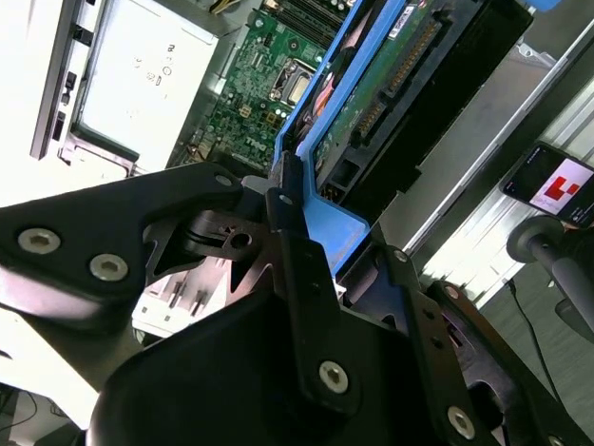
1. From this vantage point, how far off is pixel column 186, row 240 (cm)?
Roughly 10.4 cm from the viewpoint.
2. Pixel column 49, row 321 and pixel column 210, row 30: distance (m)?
Roughly 0.269 m.
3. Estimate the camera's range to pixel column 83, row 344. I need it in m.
Somewhere near 0.067 m.
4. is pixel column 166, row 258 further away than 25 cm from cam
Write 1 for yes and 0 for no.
0
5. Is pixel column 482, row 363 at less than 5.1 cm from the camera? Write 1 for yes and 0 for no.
0
